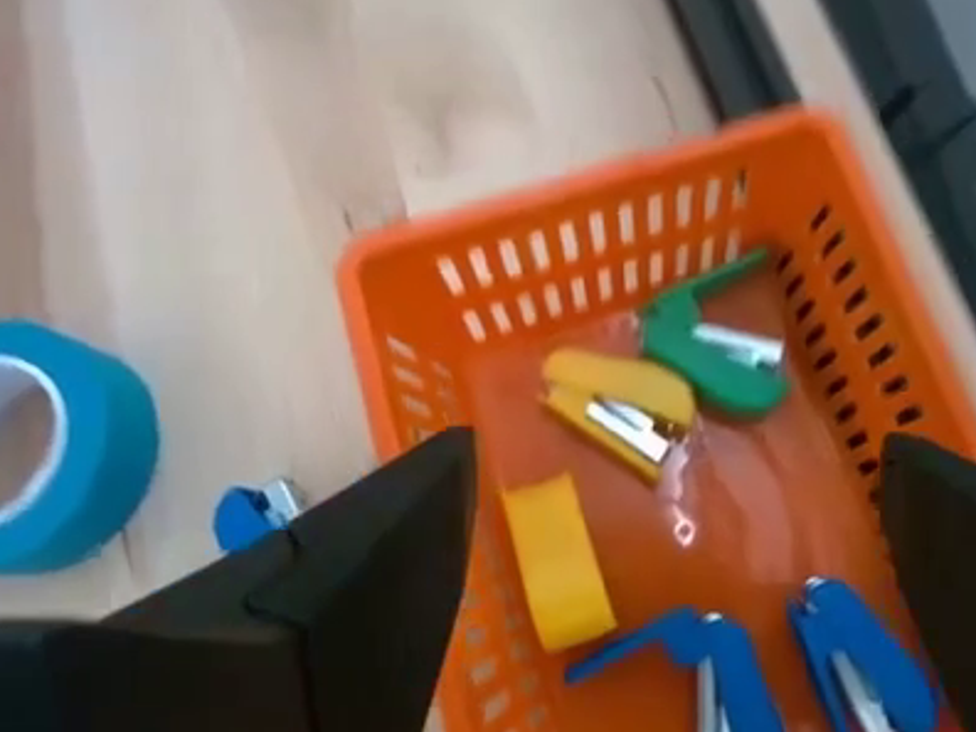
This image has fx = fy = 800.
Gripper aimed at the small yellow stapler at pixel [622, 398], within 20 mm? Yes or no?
No
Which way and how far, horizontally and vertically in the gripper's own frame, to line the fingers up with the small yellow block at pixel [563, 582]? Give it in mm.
left 20 / down 60
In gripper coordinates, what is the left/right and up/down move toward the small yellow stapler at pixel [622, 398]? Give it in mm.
left 6 / down 30
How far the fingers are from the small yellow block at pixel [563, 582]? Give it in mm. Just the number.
81
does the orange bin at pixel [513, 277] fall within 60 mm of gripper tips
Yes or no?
No
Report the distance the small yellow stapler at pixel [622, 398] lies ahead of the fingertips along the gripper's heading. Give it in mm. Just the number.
82
